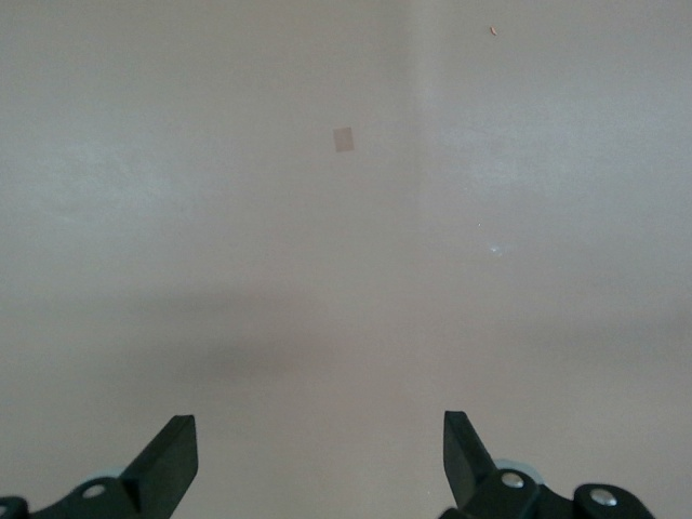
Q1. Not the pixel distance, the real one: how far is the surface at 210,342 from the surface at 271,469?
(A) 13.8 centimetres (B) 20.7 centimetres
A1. B

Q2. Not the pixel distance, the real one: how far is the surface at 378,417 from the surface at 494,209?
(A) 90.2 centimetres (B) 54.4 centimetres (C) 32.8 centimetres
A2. C

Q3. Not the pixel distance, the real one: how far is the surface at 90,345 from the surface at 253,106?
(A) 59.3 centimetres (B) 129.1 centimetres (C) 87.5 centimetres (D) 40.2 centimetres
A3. D

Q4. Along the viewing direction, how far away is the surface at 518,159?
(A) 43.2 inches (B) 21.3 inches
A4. B

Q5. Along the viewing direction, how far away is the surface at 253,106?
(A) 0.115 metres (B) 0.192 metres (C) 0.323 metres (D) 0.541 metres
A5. D

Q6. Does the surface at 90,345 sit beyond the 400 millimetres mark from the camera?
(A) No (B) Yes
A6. B

